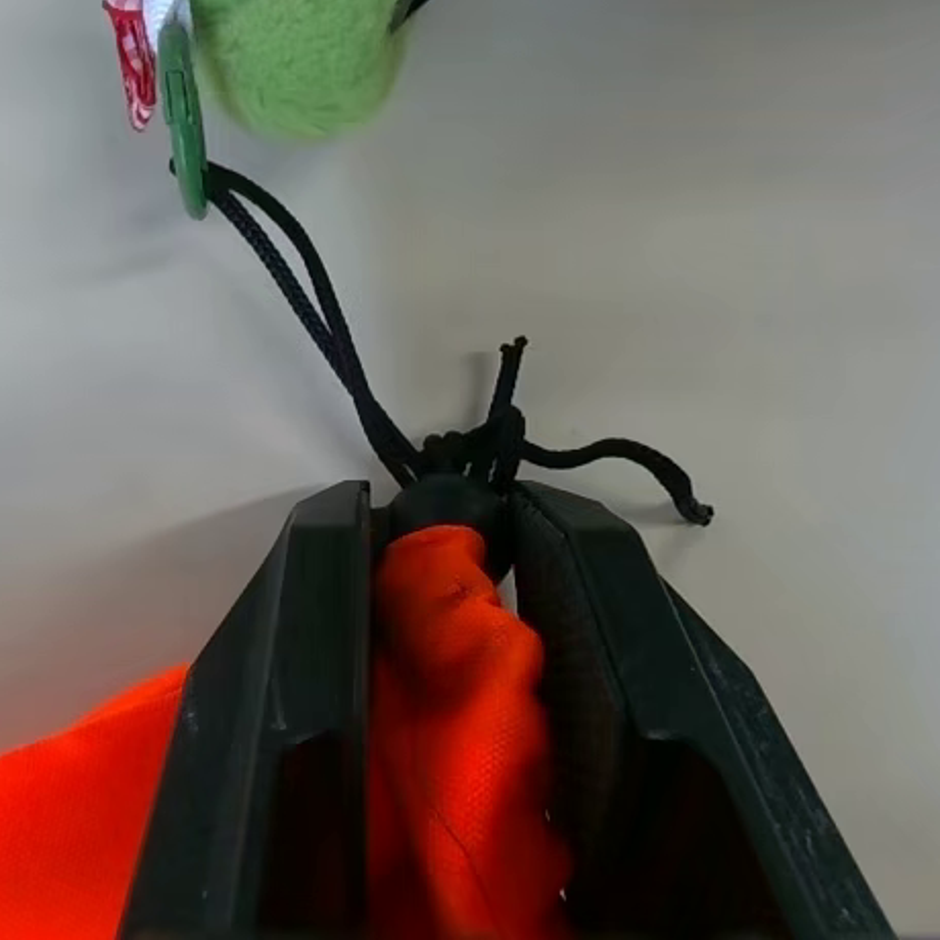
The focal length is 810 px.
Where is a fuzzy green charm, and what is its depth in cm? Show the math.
Pixel: (301, 52)
Edge pixels: (199, 49), (399, 49)
Size in pixels = 399 - 199 = 200 px
Actual size ≈ 2.7 cm
Distance = focal length × actual size / size in pixels = 810 × 2.7 / 200 = 10.9 cm
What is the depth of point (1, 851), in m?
0.085
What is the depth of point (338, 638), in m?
0.065
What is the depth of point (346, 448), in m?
0.113
